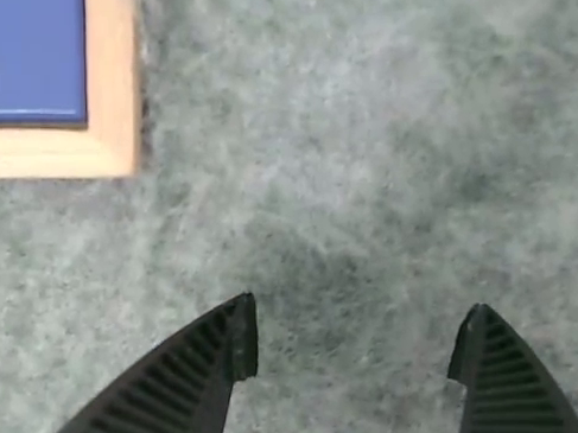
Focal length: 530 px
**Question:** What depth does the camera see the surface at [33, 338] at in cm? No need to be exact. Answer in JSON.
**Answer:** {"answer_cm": 13}

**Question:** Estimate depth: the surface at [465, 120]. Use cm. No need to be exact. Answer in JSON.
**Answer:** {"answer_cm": 13}

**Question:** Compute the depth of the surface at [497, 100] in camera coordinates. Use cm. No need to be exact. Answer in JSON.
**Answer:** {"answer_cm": 13}

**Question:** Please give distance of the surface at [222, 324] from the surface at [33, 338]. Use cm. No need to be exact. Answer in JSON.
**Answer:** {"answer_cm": 5}

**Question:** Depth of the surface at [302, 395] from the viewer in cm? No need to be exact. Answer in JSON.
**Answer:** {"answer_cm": 13}

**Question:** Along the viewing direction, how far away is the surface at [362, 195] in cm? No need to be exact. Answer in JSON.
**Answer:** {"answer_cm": 13}

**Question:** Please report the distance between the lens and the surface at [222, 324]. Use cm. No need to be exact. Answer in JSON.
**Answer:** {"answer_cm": 11}

